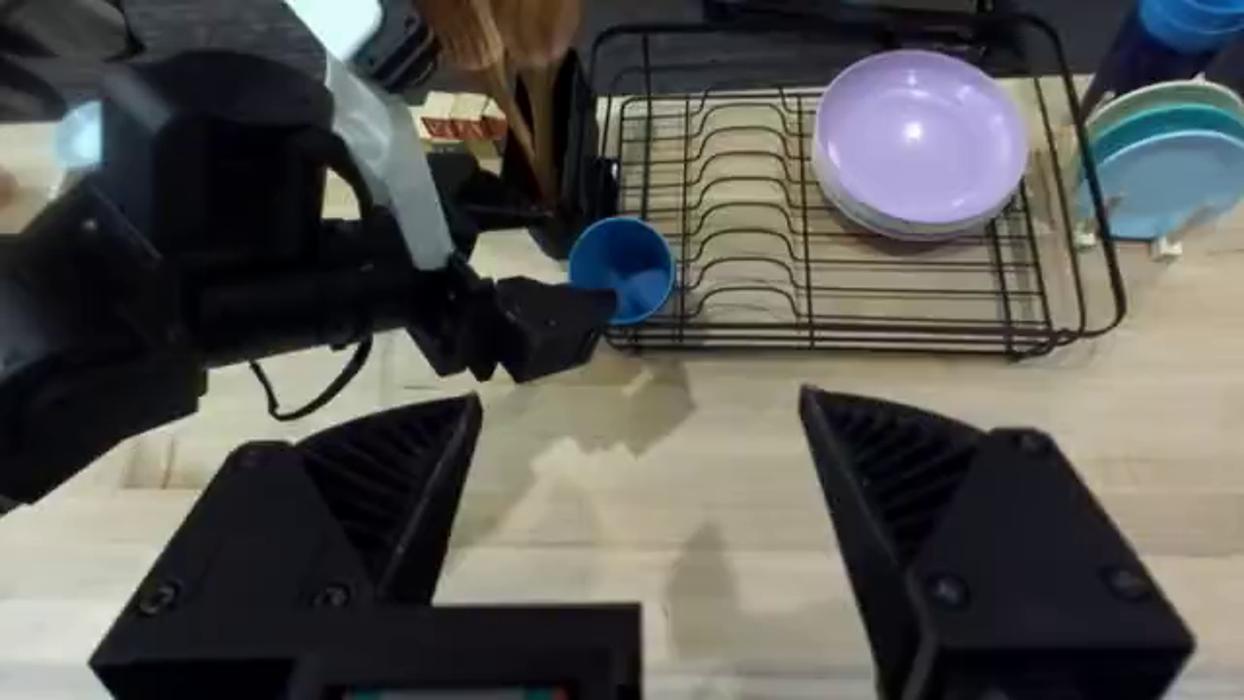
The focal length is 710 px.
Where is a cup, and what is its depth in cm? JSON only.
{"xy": [622, 267], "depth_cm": 56.9}
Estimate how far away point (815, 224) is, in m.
0.650
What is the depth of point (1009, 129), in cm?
59.4
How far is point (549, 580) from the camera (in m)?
0.556
